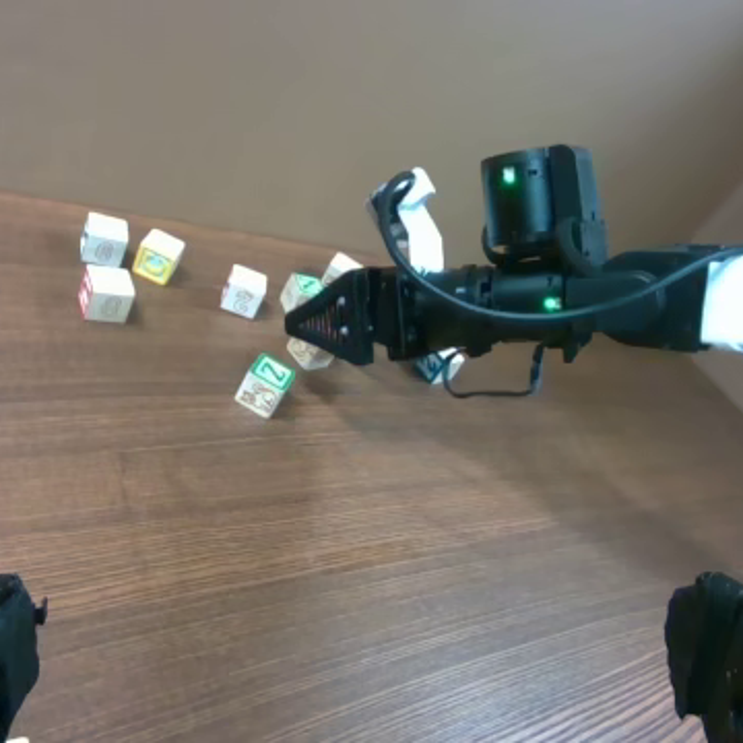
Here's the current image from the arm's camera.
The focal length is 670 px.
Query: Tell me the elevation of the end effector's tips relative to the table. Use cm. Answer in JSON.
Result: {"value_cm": 24.9}
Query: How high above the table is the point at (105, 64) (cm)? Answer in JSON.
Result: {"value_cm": 12.3}
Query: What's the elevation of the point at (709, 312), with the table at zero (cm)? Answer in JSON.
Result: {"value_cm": 23.6}
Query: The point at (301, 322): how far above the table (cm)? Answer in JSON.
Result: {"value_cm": 6.1}
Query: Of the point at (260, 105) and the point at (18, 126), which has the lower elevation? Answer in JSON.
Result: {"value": "point at (18, 126)"}
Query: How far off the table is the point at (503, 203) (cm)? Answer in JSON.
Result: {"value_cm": 21.1}
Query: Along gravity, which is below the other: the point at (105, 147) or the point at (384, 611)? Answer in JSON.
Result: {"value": "point at (384, 611)"}
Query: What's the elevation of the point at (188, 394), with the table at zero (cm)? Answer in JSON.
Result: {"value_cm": 0.0}
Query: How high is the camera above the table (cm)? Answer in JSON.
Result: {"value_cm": 32.5}
